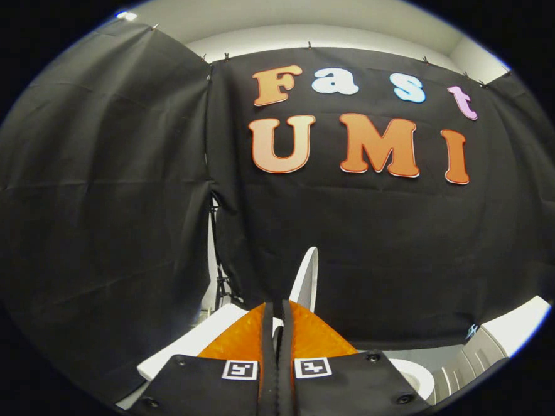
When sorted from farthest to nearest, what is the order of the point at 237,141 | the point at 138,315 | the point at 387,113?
the point at 237,141
the point at 387,113
the point at 138,315

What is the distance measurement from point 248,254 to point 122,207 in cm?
87.9

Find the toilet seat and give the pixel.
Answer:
[417,379]

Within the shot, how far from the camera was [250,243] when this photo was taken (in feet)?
4.157

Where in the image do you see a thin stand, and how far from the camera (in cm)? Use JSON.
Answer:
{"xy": [220, 281], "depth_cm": 131.1}

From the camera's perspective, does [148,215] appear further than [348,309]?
No

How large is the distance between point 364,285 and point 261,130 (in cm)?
114.9

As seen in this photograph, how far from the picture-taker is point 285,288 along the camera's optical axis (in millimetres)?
1195

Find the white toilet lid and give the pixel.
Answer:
[309,273]

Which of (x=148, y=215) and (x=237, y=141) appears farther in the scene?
(x=237, y=141)

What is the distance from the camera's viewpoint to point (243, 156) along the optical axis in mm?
1144

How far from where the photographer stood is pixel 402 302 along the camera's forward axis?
2.905 feet

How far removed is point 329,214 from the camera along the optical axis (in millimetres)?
1010

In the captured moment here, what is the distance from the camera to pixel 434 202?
2.610 ft

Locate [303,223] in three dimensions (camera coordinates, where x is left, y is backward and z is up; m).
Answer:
(-0.139, -1.071, -0.091)

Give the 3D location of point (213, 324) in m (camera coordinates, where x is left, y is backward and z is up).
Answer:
(0.175, -0.443, -0.363)

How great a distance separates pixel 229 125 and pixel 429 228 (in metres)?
1.319

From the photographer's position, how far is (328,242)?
102.9 centimetres

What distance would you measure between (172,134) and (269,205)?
27.47 inches

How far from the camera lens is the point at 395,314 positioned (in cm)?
90.3
